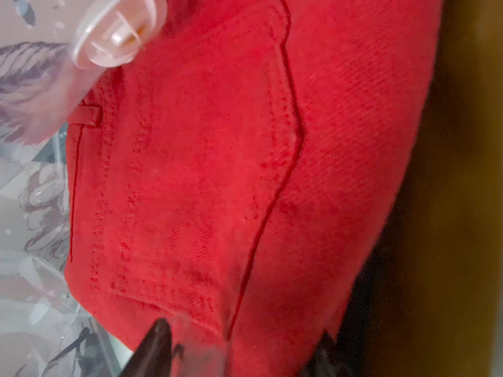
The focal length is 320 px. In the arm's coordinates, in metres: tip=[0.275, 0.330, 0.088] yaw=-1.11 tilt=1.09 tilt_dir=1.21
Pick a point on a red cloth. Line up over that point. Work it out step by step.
Red cloth: pixel (237, 168)
Where the gripper would land: (232, 333)
Gap right in the picture ≈ -0.005 m
Gap up in the picture ≈ 0.049 m
Picture right, in the arm's axes = (cos(yaw), sin(yaw)) = (cos(-1.11), sin(-1.11)) = (0.445, -0.896)
Picture up, in the arm's axes = (-sin(yaw), cos(yaw)) = (0.896, 0.445)
Move = gap right × picture right + gap up × picture up = -0.005 × (0.445, -0.896) + 0.049 × (0.896, 0.445) = (0.042, 0.026) m
Target = tip + move = (0.275, 0.330) + (0.042, 0.026) = (0.317, 0.356) m
Length of the move = √(0.042² + 0.026²) = 0.049 m
Lined up before the move (within 0.02 m)? 0.049 ≥ 0.02, so no
